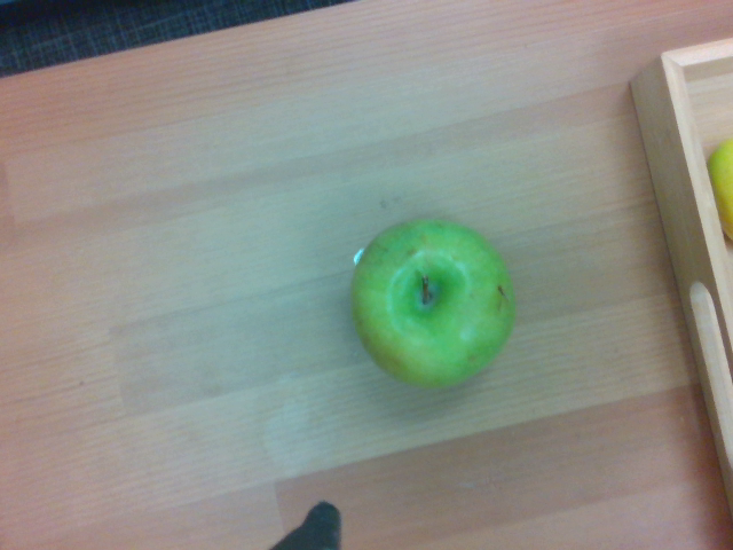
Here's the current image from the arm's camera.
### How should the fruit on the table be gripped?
Grip it gently around its sides so that it doesn't bruise or roll away.

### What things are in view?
A green apple, a wooden tray with something yellow in it, a wooden tabletop, and a dark gripper tip at the bottom edge.

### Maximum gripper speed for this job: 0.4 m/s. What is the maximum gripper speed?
0.4 m/s

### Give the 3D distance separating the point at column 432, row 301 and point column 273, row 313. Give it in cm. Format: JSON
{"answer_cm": 8.5}

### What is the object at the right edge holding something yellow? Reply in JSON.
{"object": "wooden tray"}

